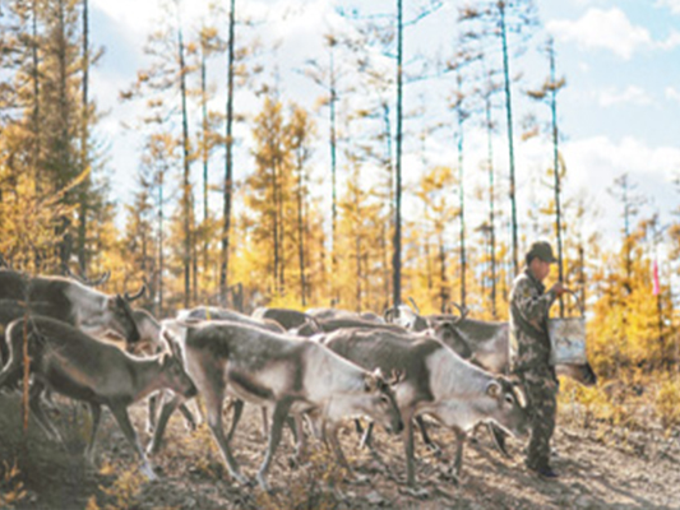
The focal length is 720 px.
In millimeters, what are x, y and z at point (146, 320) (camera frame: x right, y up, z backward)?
(-2617, -887, -9755)

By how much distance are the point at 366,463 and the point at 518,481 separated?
6.01 feet

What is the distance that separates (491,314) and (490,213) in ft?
40.1

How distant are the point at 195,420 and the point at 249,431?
2.36 ft

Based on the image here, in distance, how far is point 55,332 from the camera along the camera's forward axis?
294 inches

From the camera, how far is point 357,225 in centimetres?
3534

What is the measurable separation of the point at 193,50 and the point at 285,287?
10.3 m

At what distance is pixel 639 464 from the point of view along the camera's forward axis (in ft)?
33.2

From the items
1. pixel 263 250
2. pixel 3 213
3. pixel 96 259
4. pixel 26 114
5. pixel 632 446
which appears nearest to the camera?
pixel 632 446

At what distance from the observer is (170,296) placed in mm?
29674

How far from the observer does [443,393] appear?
807 cm

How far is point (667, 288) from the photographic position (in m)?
23.2

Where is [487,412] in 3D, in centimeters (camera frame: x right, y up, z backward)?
(168, -179, -817)

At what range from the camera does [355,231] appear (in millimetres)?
35337

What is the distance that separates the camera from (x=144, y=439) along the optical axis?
848 centimetres

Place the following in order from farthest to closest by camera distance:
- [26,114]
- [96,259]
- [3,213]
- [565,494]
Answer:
[96,259] → [26,114] → [3,213] → [565,494]

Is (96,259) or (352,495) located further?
(96,259)

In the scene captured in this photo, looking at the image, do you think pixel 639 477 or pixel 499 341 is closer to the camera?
pixel 639 477

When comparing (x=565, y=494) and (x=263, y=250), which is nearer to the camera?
(x=565, y=494)

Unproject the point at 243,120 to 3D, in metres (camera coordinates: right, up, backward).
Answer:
(-3.39, 4.71, -25.22)

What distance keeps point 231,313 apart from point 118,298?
2147mm

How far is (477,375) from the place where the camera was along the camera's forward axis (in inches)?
322

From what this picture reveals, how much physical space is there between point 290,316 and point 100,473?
5.93 meters
